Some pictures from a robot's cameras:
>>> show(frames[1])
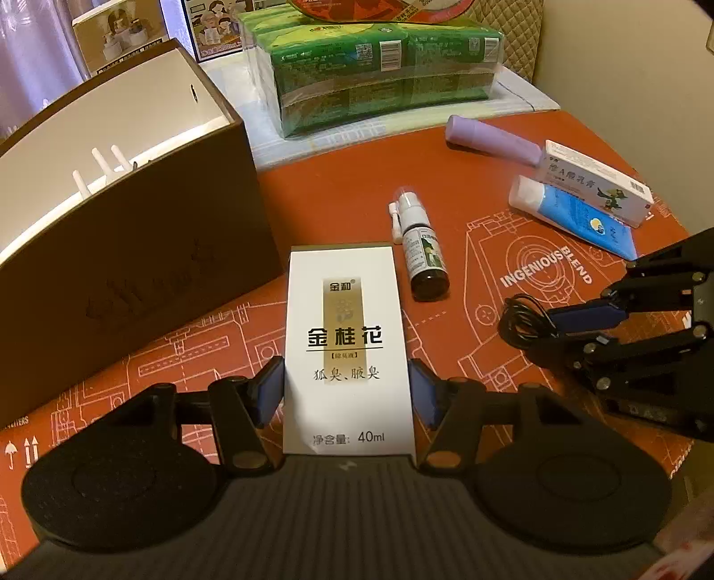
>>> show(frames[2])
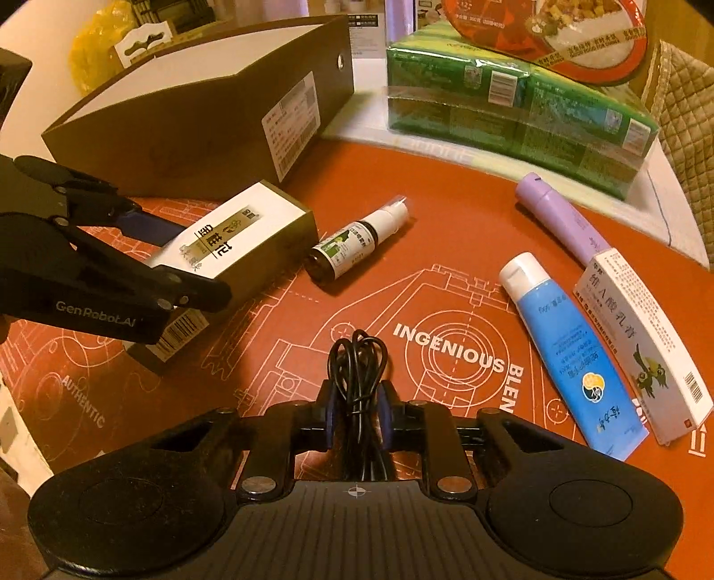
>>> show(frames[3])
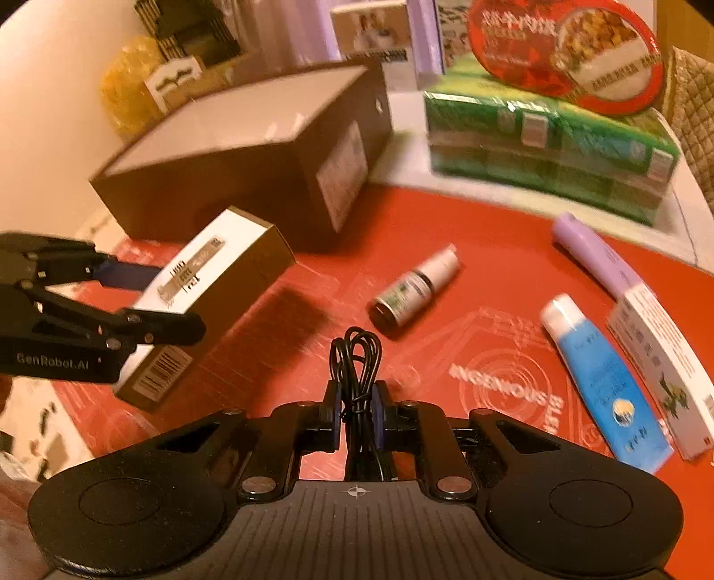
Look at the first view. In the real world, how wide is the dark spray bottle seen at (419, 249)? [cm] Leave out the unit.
2.4
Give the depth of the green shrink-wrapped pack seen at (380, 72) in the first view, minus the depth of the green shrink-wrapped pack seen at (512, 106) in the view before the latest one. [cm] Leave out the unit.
3.8
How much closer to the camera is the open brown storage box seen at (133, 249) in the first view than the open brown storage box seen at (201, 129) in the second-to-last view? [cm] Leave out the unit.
7.0
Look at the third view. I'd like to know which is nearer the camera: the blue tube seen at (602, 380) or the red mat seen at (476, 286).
blue tube
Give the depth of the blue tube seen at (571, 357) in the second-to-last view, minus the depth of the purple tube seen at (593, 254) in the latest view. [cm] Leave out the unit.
-5.8
